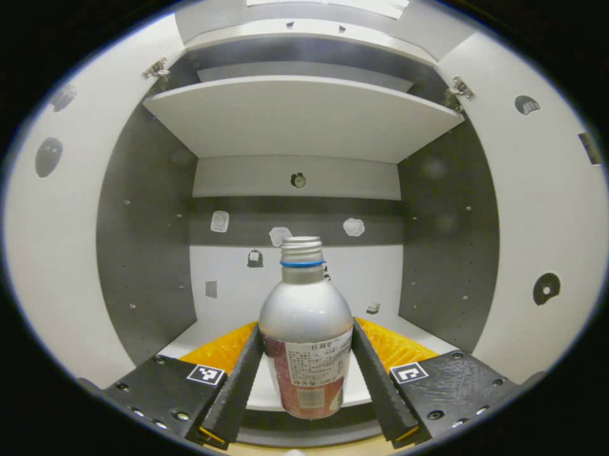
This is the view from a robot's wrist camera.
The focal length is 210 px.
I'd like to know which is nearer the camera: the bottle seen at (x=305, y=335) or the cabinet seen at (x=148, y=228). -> The bottle is nearer.
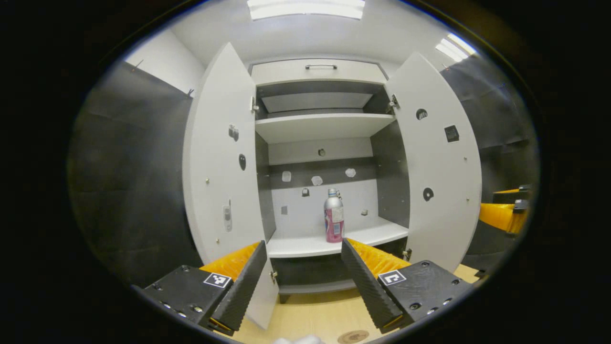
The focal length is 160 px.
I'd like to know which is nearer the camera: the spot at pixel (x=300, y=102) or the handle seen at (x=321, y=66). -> The handle seen at (x=321, y=66) is nearer.
